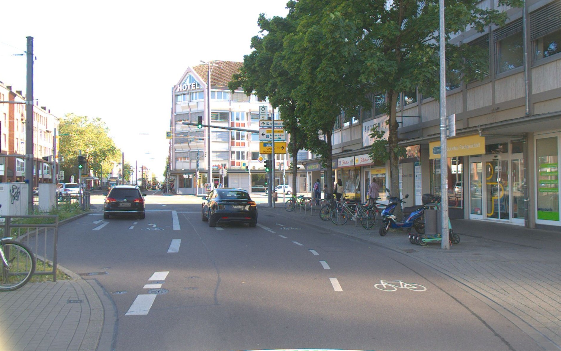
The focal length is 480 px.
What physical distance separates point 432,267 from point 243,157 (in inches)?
2757

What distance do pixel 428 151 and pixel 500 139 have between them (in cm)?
546

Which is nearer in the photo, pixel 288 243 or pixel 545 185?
pixel 288 243

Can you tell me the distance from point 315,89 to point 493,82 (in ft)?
23.6

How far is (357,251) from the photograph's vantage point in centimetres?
1141

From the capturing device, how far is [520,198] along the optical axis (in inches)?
662

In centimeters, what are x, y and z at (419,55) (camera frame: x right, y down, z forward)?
(381, -314, 1306)

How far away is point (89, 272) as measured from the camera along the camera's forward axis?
8.57 meters

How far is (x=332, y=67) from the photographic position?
13.3 metres

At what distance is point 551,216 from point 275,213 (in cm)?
1425

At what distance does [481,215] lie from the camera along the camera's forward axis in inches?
727

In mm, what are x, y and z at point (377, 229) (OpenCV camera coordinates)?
(3303, 1766, 16314)

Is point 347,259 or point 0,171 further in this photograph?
point 0,171

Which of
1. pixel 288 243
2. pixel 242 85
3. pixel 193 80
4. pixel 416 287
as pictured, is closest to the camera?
pixel 416 287

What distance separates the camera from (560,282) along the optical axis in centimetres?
736

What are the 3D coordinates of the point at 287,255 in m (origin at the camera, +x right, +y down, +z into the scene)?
(0.16, 1.71, 10.76)

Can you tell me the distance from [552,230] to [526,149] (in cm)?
268

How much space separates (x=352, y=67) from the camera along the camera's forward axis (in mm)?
13367

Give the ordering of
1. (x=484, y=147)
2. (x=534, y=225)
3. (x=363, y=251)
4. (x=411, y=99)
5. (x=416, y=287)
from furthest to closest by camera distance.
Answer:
(x=411, y=99) > (x=484, y=147) > (x=534, y=225) > (x=363, y=251) > (x=416, y=287)

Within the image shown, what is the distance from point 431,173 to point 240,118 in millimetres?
57222

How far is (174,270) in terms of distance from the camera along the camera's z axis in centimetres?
866

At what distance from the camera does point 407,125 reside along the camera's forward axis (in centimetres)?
2410

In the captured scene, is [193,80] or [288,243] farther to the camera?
[193,80]
